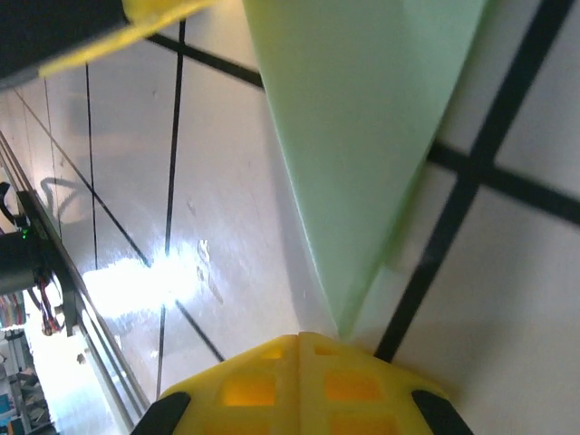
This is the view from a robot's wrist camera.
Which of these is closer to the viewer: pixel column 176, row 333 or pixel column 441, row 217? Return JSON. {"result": "pixel column 441, row 217"}
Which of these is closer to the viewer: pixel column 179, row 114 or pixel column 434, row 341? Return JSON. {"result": "pixel column 434, row 341"}
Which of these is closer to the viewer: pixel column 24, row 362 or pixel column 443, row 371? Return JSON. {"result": "pixel column 443, row 371"}
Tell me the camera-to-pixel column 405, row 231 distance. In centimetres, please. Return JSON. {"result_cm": 6.9}
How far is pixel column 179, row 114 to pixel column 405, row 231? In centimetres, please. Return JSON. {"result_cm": 9.1}
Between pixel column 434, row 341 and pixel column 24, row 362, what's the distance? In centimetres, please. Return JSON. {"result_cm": 150.3}
